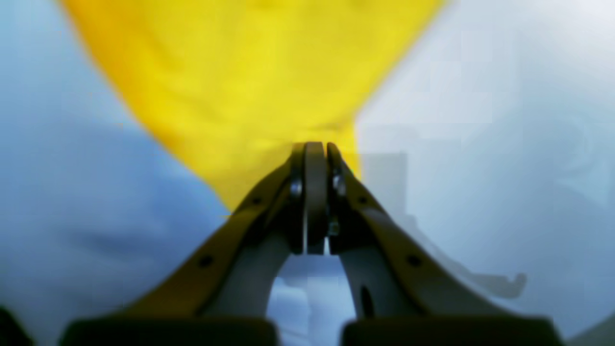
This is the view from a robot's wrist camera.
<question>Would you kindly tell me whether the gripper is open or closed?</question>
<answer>Closed, or very nearly so</answer>
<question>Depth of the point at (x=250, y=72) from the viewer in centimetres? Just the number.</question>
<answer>13.1</answer>
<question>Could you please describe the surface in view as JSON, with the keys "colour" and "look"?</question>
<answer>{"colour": "pale blue-grey", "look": "smooth and blurry"}</answer>
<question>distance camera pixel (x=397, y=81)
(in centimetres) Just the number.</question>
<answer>11.4</answer>
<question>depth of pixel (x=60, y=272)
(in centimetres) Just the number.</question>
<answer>24.5</answer>
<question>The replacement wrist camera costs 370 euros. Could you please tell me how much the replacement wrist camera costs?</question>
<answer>The replacement wrist camera costs 370 euros.</answer>
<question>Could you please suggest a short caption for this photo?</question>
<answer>Gripper over bright yellow material</answer>
